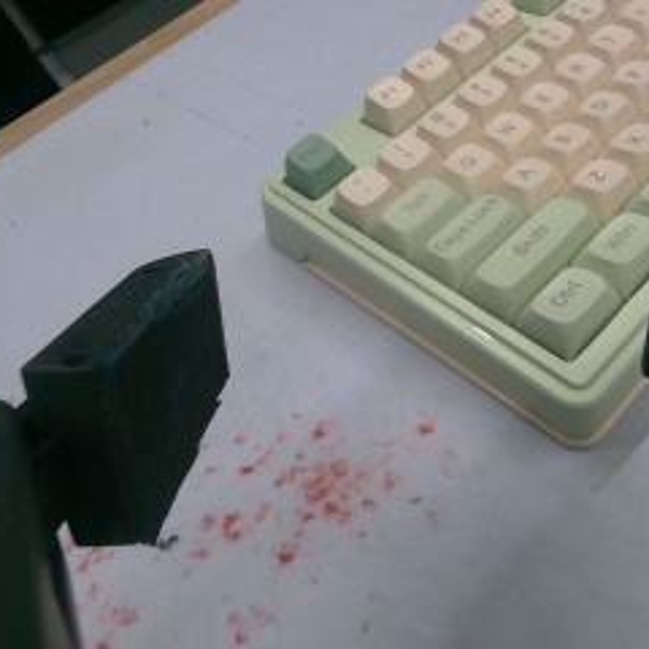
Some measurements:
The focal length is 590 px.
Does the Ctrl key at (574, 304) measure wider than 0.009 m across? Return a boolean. true
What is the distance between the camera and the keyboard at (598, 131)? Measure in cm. 18.2 cm
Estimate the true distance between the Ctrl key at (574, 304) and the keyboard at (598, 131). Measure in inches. 2.7 in
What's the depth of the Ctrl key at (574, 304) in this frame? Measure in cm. 14.4 cm
